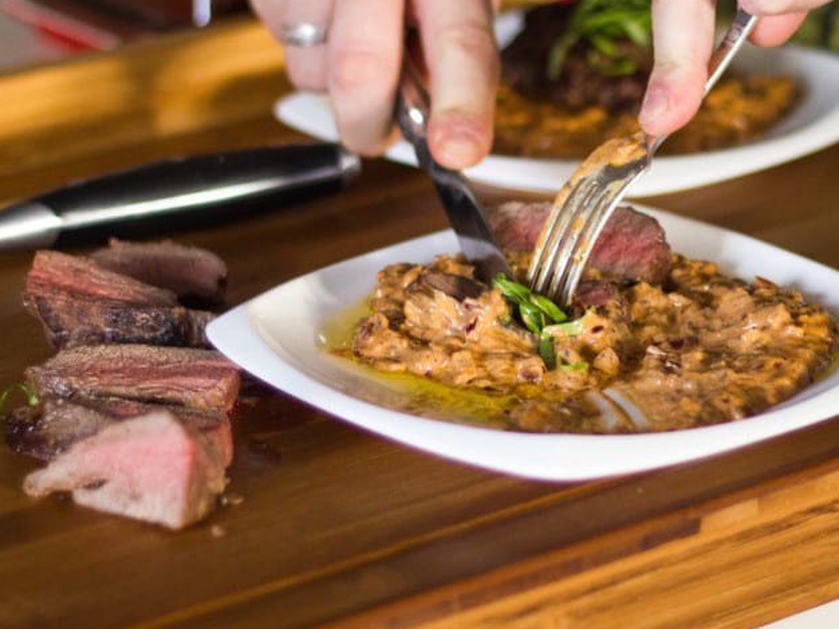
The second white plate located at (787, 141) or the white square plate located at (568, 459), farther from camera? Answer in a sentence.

Comparing how far the second white plate located at (787, 141) and the white square plate located at (568, 459) are from the camera, the farther is the second white plate.

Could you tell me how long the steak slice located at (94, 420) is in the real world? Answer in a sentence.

The estimated length of the steak slice located at (94, 420) is 0.064 m.

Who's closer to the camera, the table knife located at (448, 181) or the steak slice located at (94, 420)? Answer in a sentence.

Between the table knife located at (448, 181) and the steak slice located at (94, 420), the one that comes first in depth is the steak slice.

